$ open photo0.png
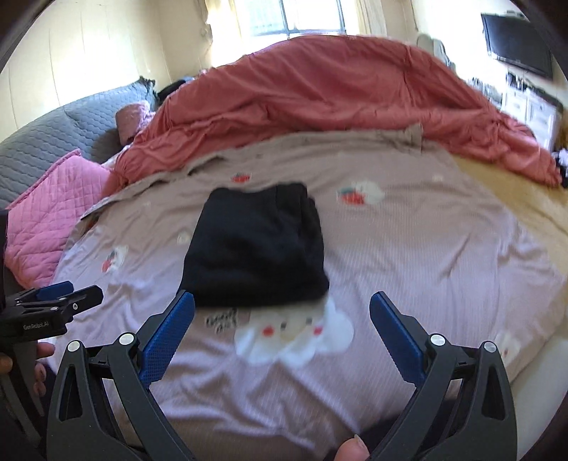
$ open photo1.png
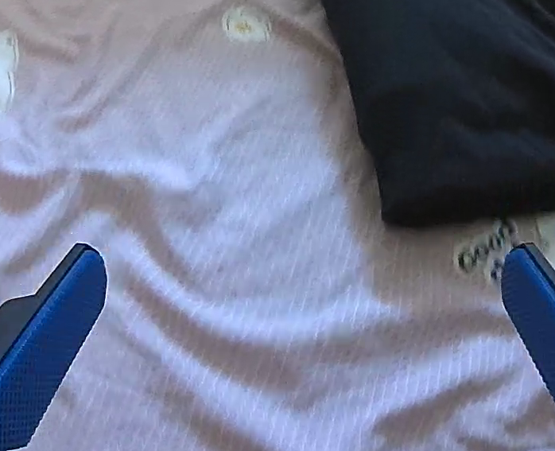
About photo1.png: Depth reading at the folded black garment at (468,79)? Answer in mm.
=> Measured from the camera, the folded black garment at (468,79) is 245 millimetres away.
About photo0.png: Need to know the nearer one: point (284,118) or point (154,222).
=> Of point (154,222) and point (284,118), the one nearer the lens is point (154,222).
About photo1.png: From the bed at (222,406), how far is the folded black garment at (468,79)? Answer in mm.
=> In the real scene, the bed at (222,406) and the folded black garment at (468,79) are separated by 208 millimetres, point to point.
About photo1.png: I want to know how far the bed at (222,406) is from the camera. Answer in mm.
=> The distance from the camera to the bed at (222,406) is 213 millimetres.
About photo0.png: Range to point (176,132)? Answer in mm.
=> In camera coordinates, point (176,132) has a depth of 654 millimetres.
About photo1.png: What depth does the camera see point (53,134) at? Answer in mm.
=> The distance between the lens and point (53,134) is 275 millimetres.
